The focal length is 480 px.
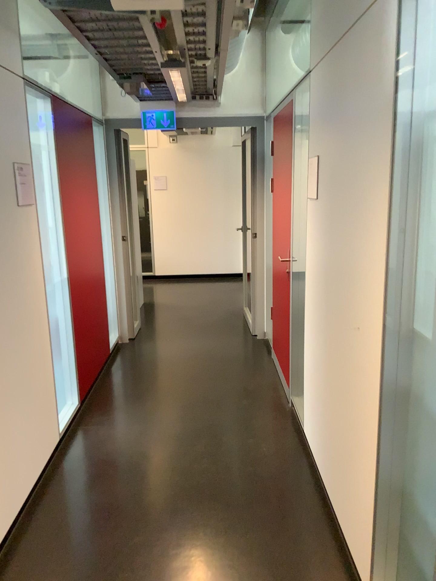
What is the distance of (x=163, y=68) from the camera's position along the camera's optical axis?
3.16 m

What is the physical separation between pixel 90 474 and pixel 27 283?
113 cm

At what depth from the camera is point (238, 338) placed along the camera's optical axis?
16.1 ft

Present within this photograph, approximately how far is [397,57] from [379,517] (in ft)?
4.96

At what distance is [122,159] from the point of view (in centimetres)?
477

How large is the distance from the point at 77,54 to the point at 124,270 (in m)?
2.02

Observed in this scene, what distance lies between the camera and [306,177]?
280cm

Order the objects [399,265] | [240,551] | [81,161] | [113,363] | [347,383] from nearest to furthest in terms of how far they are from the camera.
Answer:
1. [399,265]
2. [347,383]
3. [240,551]
4. [81,161]
5. [113,363]

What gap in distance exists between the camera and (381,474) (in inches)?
65.0

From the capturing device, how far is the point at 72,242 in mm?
3420

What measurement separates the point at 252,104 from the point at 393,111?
3284 millimetres

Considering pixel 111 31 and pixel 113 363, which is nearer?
pixel 111 31

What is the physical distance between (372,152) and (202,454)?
201 cm

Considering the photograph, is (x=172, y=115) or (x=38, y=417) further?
(x=172, y=115)

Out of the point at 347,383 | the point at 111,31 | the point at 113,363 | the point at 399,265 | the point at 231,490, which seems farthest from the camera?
the point at 113,363

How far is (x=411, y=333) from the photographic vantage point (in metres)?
1.50

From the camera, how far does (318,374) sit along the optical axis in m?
2.52

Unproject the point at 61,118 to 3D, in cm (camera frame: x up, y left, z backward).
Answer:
(113, 106, -328)

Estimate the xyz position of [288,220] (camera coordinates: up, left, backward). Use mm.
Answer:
(450, -502, -3395)

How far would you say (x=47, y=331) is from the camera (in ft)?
8.66

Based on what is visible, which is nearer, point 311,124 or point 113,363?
point 311,124

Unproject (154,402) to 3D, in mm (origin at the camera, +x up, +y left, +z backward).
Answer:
(-869, 462, -3564)

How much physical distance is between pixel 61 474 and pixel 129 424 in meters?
0.61
